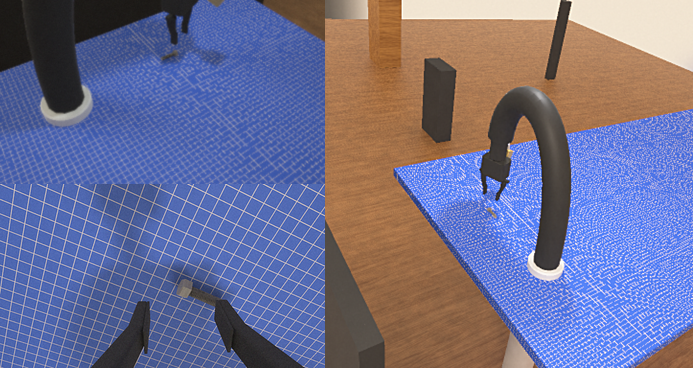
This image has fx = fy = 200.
Query: is the surface at (289, 351) nearer to camera compared to the bolt near (195, 292)
Result: no
Query: For this image, determine the depth of the surface at (235, 253). Use cm. Just the number.
Result: 14.8
Query: In the actual world, the bolt near (195, 292) is how far from the surface at (92, 361) in cm? Just the number.
Result: 11.8
Query: How far from the camera would you say the surface at (182, 206) is in cm? Just the number.
Result: 13.6
Query: Please compute the straight-line distance between the surface at (235, 253) and the surface at (74, 323). Use cm. Just the number.
Result: 14.2
Query: Depth of the surface at (92, 361) minus depth of the surface at (240, 295) in cm? Just the number.
Result: 2.7
